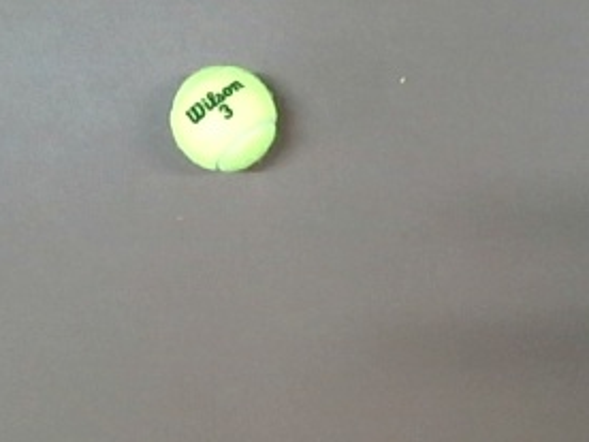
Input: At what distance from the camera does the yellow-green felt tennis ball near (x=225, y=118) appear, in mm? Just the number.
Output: 523
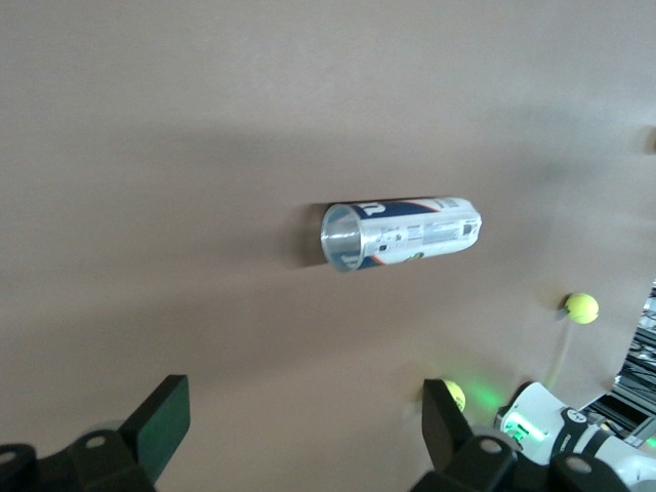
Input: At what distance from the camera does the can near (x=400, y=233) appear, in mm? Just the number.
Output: 436
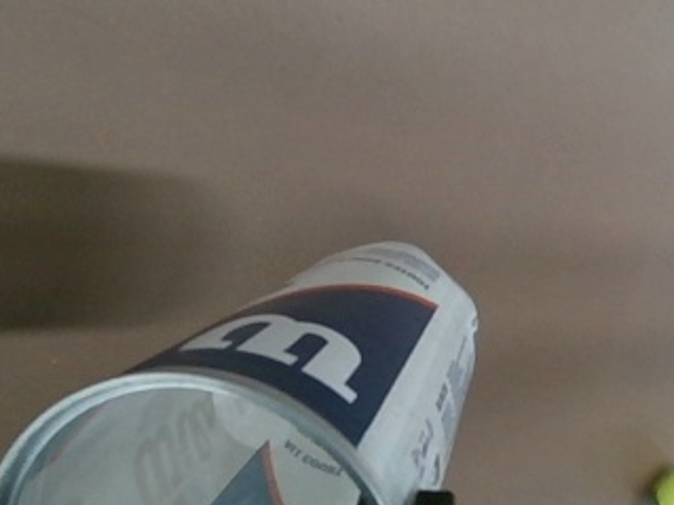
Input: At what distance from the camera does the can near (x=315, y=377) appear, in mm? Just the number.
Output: 155
